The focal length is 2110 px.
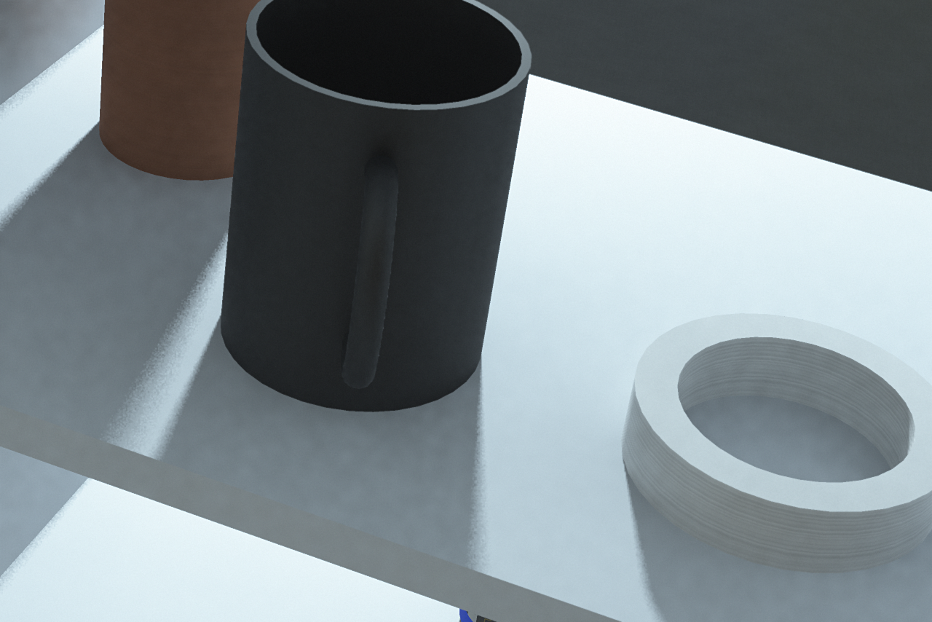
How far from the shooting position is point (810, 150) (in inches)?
108.99

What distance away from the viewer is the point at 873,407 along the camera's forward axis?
693 mm

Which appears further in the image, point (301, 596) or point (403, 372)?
point (301, 596)

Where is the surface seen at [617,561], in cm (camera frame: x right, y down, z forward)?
(4.5, 7.4, 62.9)

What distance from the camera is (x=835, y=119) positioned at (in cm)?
285.1

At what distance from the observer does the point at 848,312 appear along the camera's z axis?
0.76m

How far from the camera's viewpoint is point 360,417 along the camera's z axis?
26.41 inches

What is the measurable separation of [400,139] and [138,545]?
40.8 centimetres

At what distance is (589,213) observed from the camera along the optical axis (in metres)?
0.80

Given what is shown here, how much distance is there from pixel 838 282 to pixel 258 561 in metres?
0.33

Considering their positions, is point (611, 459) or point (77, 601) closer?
point (611, 459)

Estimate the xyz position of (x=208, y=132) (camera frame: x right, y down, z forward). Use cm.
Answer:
(-9.3, -6.5, 76.7)

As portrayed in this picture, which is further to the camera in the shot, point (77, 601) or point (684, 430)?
point (77, 601)

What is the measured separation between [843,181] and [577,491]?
247 millimetres

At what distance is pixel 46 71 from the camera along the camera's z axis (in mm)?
829

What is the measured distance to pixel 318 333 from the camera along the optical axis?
0.66 metres

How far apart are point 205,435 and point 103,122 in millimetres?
180
